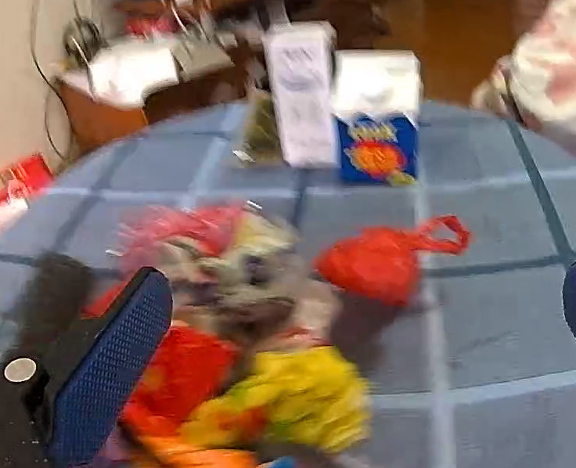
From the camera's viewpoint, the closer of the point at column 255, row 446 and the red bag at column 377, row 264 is the point at column 255, row 446.
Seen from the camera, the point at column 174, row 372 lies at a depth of 9.4 inches.
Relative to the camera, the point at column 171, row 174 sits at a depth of 19.1 inches.
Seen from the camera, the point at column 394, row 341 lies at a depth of 11.8 inches.
